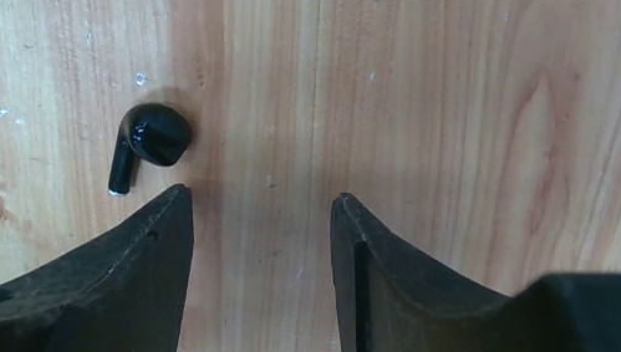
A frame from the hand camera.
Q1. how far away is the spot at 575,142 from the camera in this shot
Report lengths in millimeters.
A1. 151mm

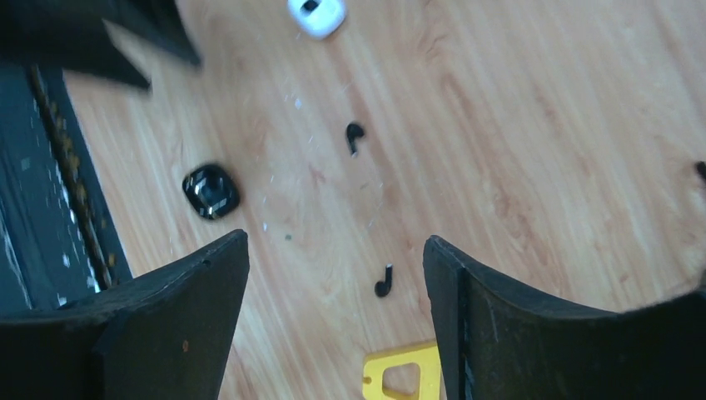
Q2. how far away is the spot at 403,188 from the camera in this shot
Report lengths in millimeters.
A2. 351mm

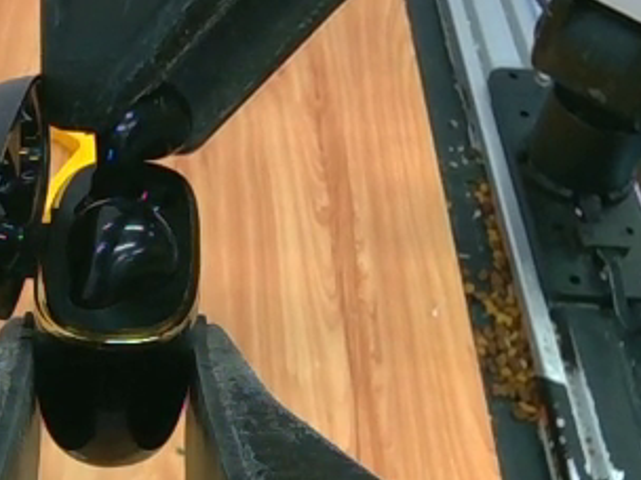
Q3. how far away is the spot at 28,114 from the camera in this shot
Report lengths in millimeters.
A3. 127mm

